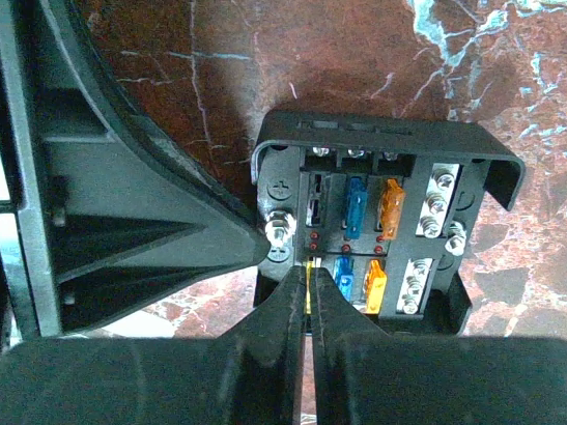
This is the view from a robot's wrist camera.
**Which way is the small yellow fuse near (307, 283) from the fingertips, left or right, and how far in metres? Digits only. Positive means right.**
+0.004

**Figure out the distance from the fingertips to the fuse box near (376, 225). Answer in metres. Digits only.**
0.034

